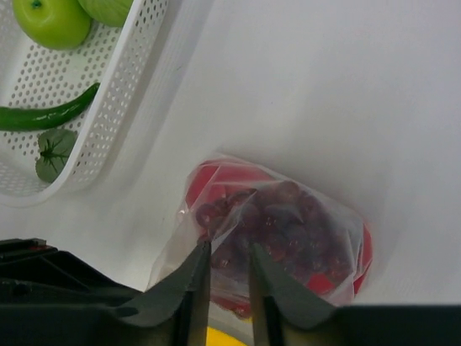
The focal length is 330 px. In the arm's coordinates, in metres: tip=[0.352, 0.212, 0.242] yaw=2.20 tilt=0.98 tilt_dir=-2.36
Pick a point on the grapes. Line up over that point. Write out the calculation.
Grapes: at (290, 230)
Going straight down, the gripper lands at: (255, 243)
Error right in the image ~ 0.023 m
Error up in the image ~ 0.009 m
Image right, in the arm's axes = (cos(yaw), sin(yaw)) = (cos(2.20), sin(2.20)) = (-0.589, 0.808)
Image up, in the arm's axes = (-sin(yaw), cos(yaw)) = (-0.808, -0.589)
Move = error right * image right + error up * image up = 0.023 * (-0.589, 0.808) + 0.009 * (-0.808, -0.589) = (-0.021, 0.013) m
Goal = tip + move = (0.352, 0.212) + (-0.021, 0.013) = (0.331, 0.225) m
Distance to move = sqrt((-0.021)**2 + 0.013**2) = 0.025 m
Lined up before moving (within 0.02 m)? 0.025 >= 0.02, so no
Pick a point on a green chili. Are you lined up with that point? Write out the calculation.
Green chili: at (39, 114)
Going straight down, the gripper lands at: (255, 243)
Error right in the image ~ -0.296 m
Error up in the image ~ 0.162 m
Image right, in the arm's axes = (cos(yaw), sin(yaw)) = (cos(2.20), sin(2.20)) = (-0.589, 0.808)
Image up, in the arm's axes = (-sin(yaw), cos(yaw)) = (-0.808, -0.589)
Move = error right * image right + error up * image up = -0.296 * (-0.589, 0.808) + 0.162 * (-0.808, -0.589) = (0.043, -0.335) m
Goal = tip + move = (0.352, 0.212) + (0.043, -0.335) = (0.395, -0.123) m
Distance to move = sqrt(0.043**2 + (-0.335)**2) = 0.338 m
Lined up (within 0.02 m)? 0.338 >= 0.02, so no
